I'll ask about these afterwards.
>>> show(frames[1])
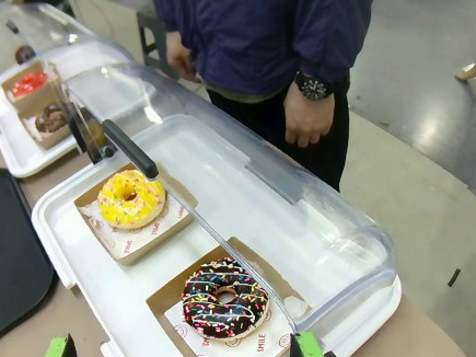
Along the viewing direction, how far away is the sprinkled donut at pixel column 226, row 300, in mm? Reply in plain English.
The camera's distance to the sprinkled donut at pixel column 226, row 300 comes out to 414 mm.
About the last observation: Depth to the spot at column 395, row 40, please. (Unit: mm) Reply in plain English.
The camera depth at the spot at column 395, row 40 is 2222 mm.
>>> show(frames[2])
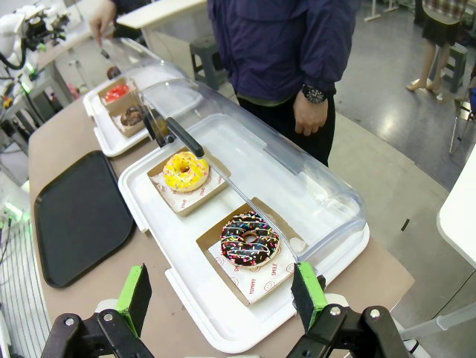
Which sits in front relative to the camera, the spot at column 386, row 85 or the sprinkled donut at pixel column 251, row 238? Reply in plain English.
For the spot at column 386, row 85 versus the sprinkled donut at pixel column 251, row 238, closer to the camera is the sprinkled donut at pixel column 251, row 238.
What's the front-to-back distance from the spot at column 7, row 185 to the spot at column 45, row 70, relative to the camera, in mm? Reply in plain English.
The camera's distance to the spot at column 45, row 70 is greater than its distance to the spot at column 7, row 185 by 347 mm.
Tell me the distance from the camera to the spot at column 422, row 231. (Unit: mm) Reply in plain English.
From the lens, the spot at column 422, row 231 is about 1078 mm away.
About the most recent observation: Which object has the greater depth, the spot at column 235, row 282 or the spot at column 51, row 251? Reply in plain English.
From the camera's viewpoint, the farther of the spot at column 235, row 282 and the spot at column 51, row 251 is the spot at column 51, row 251.
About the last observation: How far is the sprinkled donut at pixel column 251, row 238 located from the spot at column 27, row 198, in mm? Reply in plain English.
In the real scene, the sprinkled donut at pixel column 251, row 238 and the spot at column 27, row 198 are separated by 1166 mm, point to point.
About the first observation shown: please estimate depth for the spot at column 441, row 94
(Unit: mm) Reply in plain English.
The spot at column 441, row 94 is at a depth of 1796 mm.
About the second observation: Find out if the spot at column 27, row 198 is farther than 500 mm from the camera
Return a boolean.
true
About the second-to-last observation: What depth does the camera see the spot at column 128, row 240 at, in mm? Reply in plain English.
Relative to the camera, the spot at column 128, row 240 sits at a depth of 494 mm.
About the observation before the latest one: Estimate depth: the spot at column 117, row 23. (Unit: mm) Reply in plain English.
Seen from the camera, the spot at column 117, row 23 lies at a depth of 1546 mm.
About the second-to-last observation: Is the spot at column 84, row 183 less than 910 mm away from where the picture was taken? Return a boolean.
true
